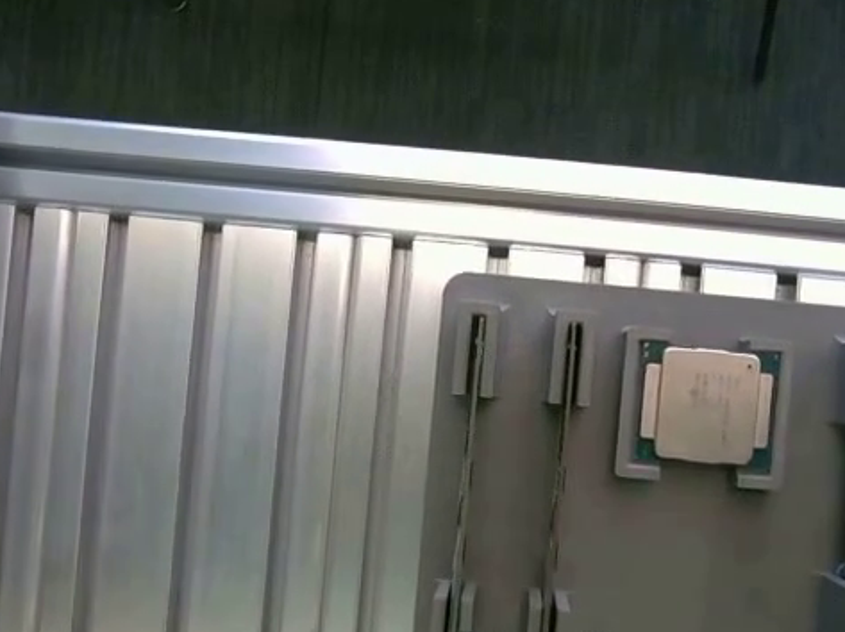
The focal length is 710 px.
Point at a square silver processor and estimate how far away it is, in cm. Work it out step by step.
Location: (710, 386)
Opposite edges: (703, 463), (712, 351)
Size in the image = √((712 − 703)² + (463 − 351)²) = 112 px
Actual size ≈ 4.3 cm
Depth = focal length × actual size / size in the image = 710 × 4.3 / 112 = 27.3 cm
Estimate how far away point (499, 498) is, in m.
0.281
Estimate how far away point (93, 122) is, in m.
0.290
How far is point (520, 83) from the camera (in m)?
1.138
